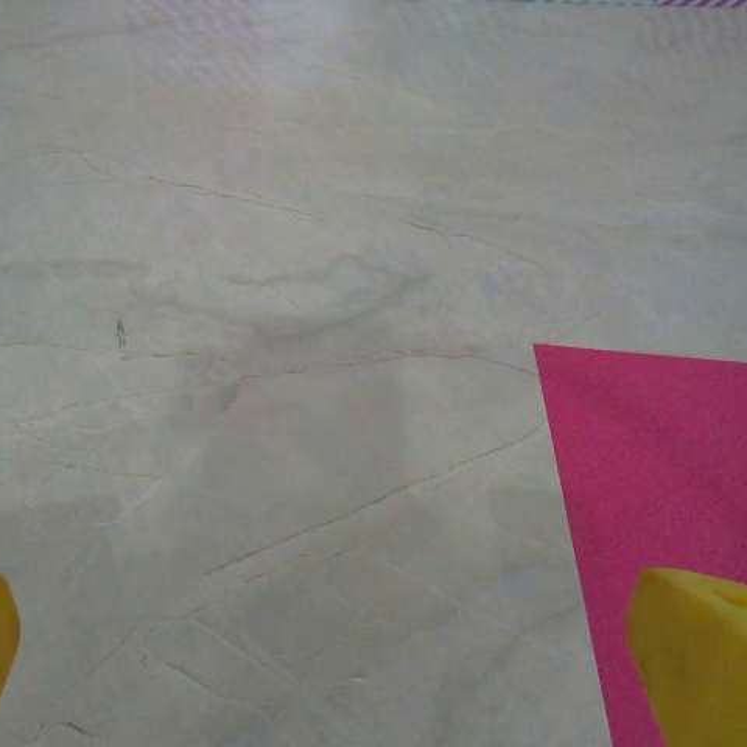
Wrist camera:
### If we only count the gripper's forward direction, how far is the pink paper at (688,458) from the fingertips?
3.2 inches more.

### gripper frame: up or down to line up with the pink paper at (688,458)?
Shift down.

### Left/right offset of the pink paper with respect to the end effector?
I'd say 4.3 inches to the right.

